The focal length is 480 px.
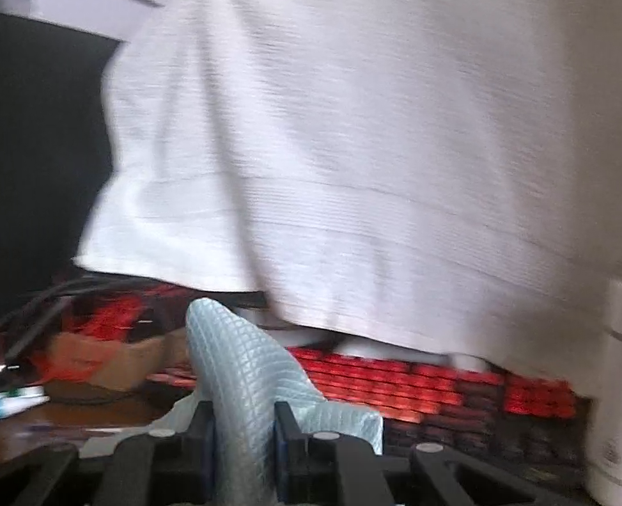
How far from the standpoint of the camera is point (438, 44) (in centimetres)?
39.7

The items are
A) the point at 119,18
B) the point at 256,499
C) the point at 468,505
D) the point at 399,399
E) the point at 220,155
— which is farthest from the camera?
the point at 119,18

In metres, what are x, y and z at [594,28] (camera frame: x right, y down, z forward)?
(0.262, -0.207, 0.342)

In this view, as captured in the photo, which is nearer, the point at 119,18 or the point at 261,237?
the point at 261,237

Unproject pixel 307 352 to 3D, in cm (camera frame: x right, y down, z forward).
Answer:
(-0.3, 9.3, 44.3)

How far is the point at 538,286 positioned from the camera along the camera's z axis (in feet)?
1.298

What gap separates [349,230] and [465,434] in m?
0.206

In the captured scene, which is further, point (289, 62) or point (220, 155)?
point (220, 155)

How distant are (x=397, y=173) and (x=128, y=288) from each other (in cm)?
27.0

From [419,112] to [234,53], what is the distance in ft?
0.599

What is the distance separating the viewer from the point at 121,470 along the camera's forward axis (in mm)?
74

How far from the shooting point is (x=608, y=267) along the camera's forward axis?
1.201ft

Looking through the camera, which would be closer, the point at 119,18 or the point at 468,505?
the point at 468,505

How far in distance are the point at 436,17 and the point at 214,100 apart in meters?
0.229

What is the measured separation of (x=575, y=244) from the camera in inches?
14.80

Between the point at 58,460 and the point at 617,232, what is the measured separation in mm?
434

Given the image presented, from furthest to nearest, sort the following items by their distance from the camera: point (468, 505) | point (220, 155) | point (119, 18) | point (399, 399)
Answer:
1. point (119, 18)
2. point (220, 155)
3. point (399, 399)
4. point (468, 505)

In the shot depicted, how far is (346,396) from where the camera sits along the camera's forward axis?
1.164 ft

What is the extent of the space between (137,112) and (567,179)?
446 millimetres

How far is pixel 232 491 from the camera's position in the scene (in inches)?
4.29

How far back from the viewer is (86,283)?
0.415m

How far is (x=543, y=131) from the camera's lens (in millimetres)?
372

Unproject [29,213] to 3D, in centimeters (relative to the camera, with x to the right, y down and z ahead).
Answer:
(-29.0, -4.8, 43.5)
